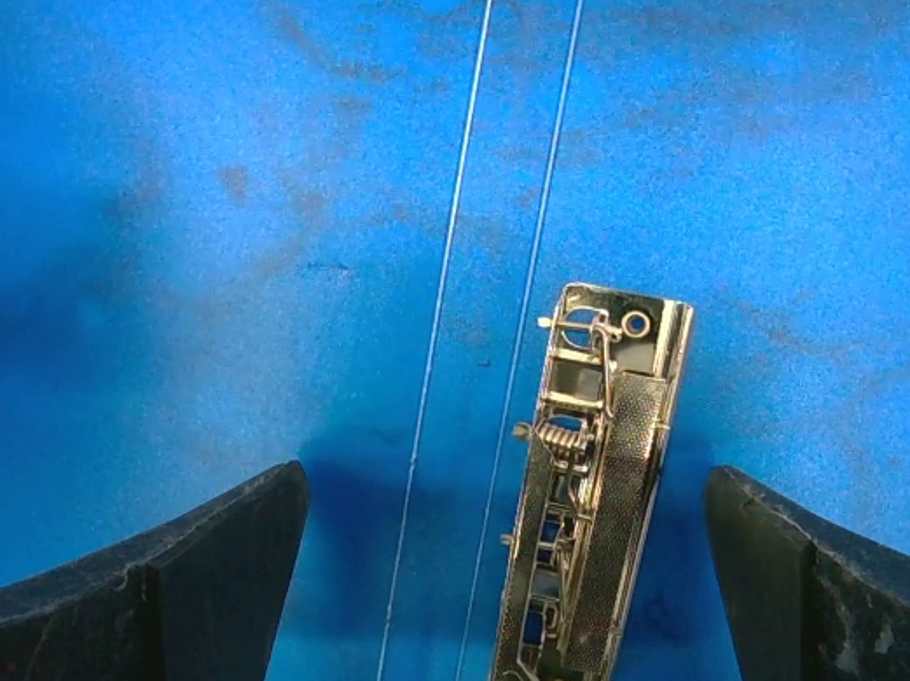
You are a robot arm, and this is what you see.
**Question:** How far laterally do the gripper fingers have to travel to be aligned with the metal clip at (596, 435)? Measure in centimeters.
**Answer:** 1.9 right

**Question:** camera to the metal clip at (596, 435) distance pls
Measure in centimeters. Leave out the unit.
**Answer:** 13.3

